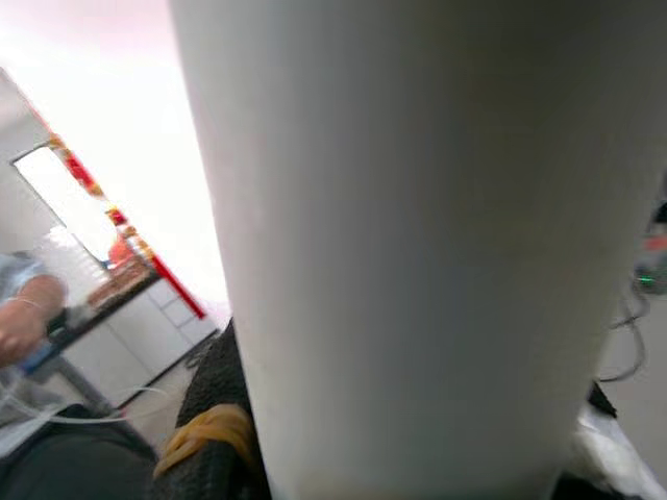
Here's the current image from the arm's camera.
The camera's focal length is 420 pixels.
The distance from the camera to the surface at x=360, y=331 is 1.8 inches.
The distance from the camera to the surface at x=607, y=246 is 1.7 inches.
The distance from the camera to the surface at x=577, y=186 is 1.6 inches.
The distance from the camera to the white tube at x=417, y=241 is 1.6 inches.
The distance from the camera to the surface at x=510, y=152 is 1.5 inches.
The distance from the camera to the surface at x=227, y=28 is 1.5 inches.
